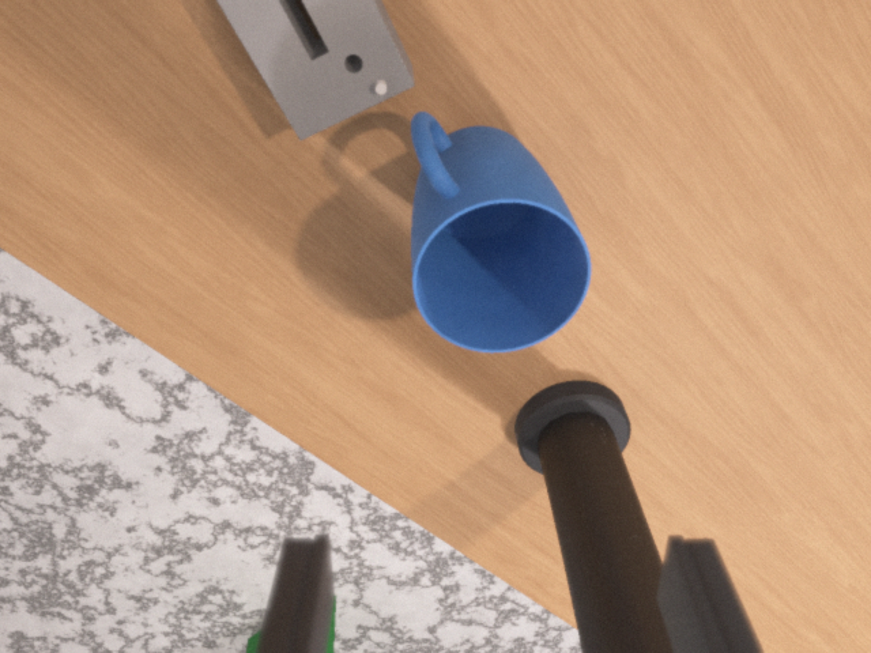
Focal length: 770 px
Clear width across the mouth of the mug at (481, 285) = 88 mm
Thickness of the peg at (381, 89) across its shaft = 6 mm
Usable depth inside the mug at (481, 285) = 113 mm
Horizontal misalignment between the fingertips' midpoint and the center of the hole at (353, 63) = 35 mm
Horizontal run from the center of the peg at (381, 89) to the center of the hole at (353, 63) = 18 mm
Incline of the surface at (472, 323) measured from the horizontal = 89°
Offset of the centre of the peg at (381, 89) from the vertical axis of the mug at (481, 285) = 96 mm
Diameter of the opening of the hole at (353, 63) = 10 mm
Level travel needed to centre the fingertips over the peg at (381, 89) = 32 mm
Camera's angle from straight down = 35°
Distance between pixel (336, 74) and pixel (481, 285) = 148 mm
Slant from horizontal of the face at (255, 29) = 0°
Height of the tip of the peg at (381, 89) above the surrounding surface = 6 mm
